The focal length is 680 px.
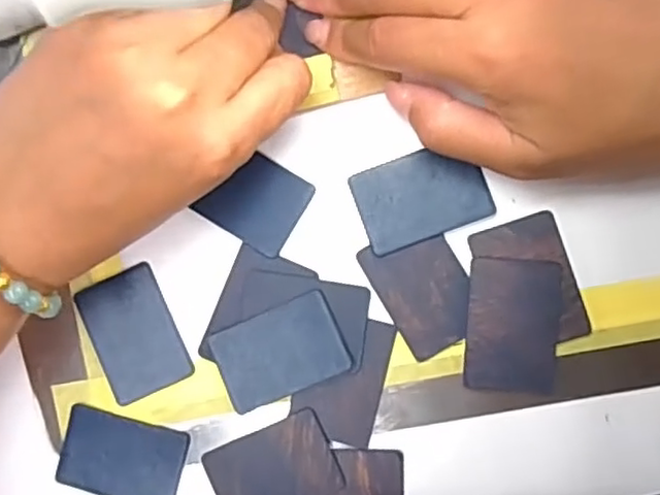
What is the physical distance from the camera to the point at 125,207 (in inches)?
8.67

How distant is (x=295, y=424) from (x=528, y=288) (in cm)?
10.8

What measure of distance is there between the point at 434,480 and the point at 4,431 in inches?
7.51

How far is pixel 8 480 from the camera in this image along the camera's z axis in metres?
0.30

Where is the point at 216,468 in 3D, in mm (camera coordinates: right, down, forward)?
(-47, 92, 280)

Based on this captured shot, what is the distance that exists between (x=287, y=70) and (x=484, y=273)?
111mm

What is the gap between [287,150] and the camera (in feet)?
0.92

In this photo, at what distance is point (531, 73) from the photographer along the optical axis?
0.22 m

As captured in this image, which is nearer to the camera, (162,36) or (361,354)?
(162,36)

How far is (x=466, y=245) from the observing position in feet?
0.89

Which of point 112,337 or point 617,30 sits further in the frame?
point 112,337

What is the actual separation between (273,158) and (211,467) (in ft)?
0.43

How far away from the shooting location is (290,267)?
278 mm

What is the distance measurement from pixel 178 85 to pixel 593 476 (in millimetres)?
222

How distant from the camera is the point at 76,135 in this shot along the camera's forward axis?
0.20 m

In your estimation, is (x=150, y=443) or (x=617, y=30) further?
(x=150, y=443)

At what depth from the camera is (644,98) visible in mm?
220

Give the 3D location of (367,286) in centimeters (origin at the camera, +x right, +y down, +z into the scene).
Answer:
(1.5, 1.6, 27.6)

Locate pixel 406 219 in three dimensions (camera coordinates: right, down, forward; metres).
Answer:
(0.031, -0.011, 0.273)

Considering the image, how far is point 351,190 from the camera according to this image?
0.28 meters

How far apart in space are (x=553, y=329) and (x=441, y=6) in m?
0.13
